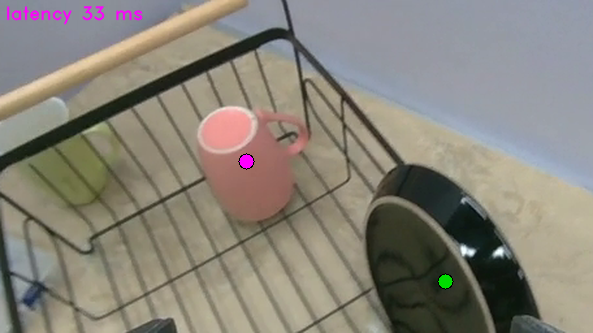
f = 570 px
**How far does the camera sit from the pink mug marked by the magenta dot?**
About 51.8 centimeters

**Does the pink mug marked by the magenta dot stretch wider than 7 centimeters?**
Yes

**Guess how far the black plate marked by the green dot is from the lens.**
About 38.2 centimeters

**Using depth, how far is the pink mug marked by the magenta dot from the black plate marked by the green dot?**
About 22.6 centimeters

